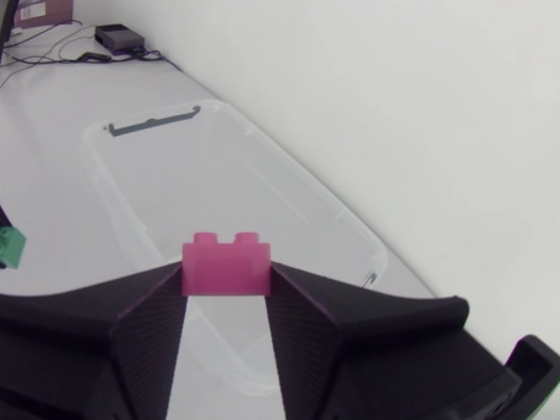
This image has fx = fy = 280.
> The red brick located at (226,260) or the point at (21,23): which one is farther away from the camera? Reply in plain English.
The point at (21,23).
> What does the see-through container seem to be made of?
It seems to be made of clear plastic.
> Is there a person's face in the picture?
No, there isn't.
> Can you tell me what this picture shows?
A black gripper holds a small pink block over a clear, shallow container on a pale table beside a white wall, with some cables and a dark box in the background.
